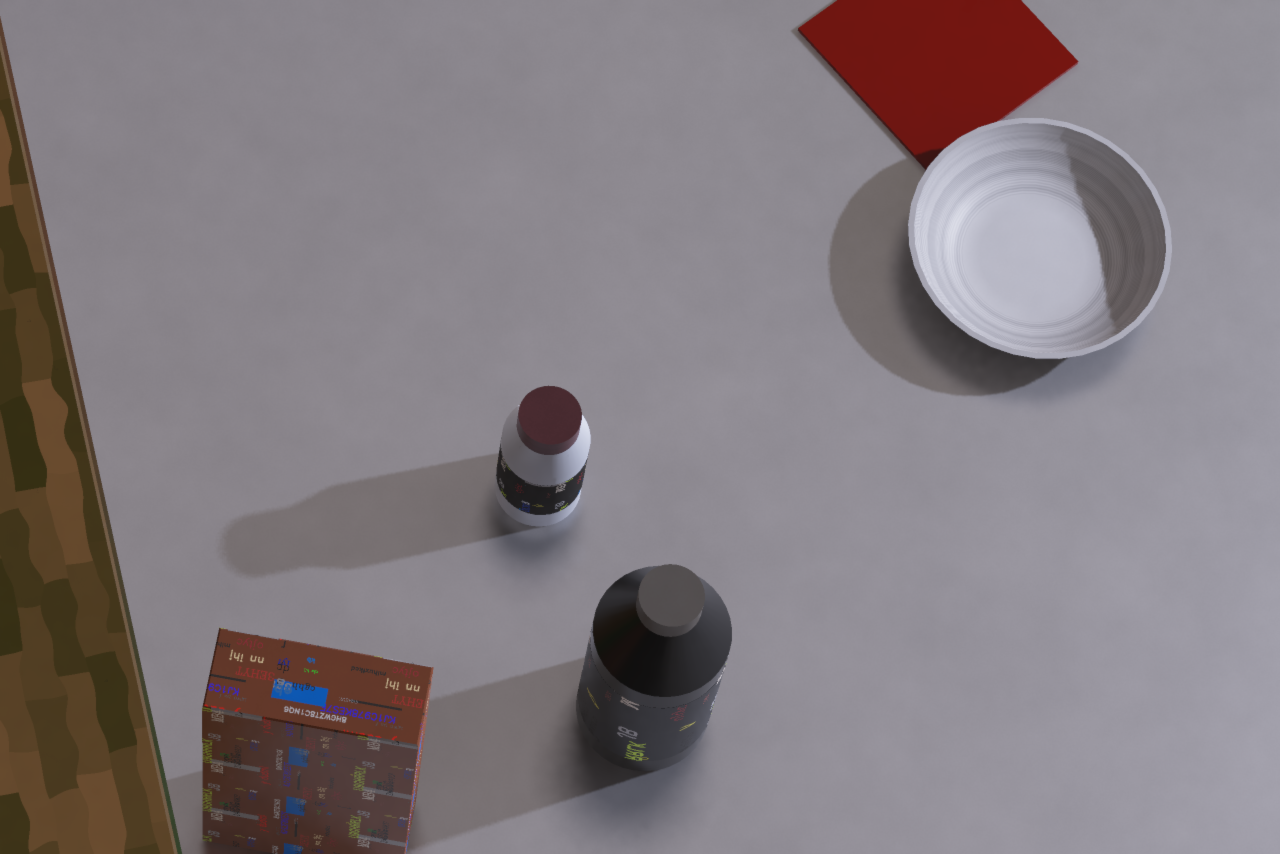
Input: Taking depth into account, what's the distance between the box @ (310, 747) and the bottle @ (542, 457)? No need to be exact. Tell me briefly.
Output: I'd say 22 cm.
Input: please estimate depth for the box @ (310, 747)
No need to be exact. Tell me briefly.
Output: That's 203 cm.
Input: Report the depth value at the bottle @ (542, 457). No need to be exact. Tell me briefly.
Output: I'd say 219 cm.
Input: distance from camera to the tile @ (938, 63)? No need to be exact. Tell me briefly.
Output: 237 cm, roughly.
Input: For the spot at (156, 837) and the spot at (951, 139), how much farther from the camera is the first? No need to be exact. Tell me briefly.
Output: Depth difference is 54 cm.
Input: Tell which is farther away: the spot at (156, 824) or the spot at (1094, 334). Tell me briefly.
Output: The spot at (156, 824) is further away.
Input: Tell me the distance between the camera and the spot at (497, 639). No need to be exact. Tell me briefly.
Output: Roughly 223 cm from the viewpoint.
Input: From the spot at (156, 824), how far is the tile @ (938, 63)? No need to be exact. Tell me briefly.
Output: 82 cm
